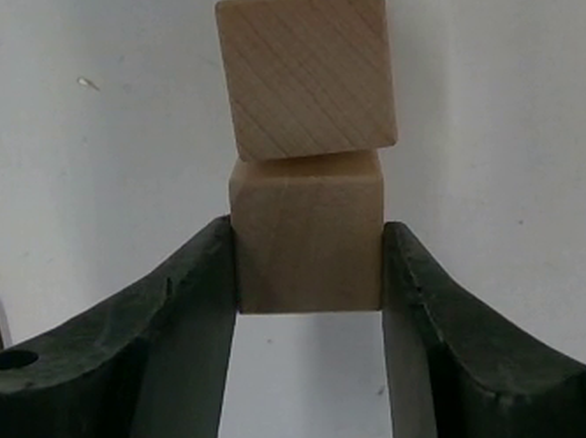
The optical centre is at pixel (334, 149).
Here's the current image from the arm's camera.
Estimate the tower's position minus the fingertip point, component-wise along the camera axes x right, y down, z forward, in centimetres.
Answer:
[0.0, -3.3, -2.5]
